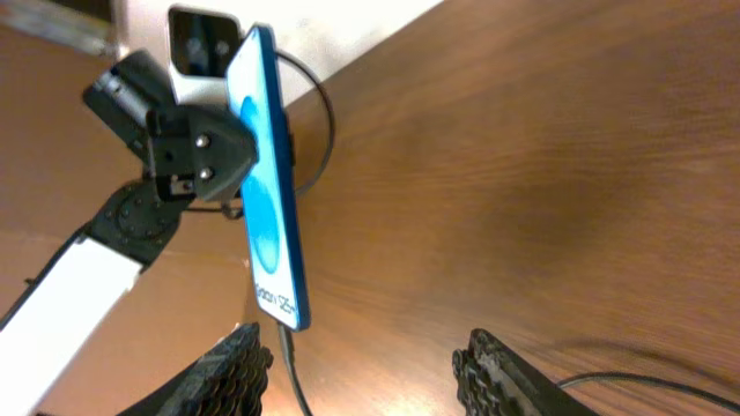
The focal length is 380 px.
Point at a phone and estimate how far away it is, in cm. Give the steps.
Pixel: (252, 84)
Edges: (247, 35), (287, 325)
Apparent size = sqrt((287 - 247)**2 + (325 - 35)**2) = 293 px
Real size ~ 15.4 cm
Distance = focal length * real size / apparent size = 380 * 15.4 / 293 = 20.0 cm
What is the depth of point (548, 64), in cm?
33.9
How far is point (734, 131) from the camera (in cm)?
22.2
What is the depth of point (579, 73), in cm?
31.1
